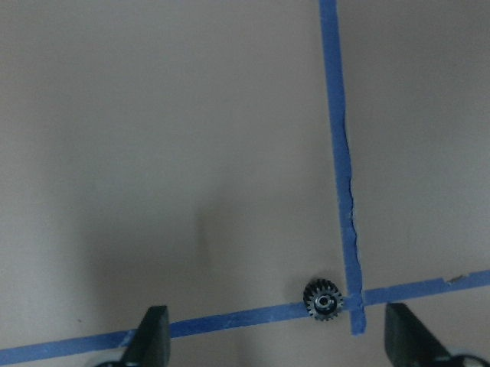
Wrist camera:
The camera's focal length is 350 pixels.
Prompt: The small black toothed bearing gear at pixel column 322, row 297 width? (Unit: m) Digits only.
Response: 0.022

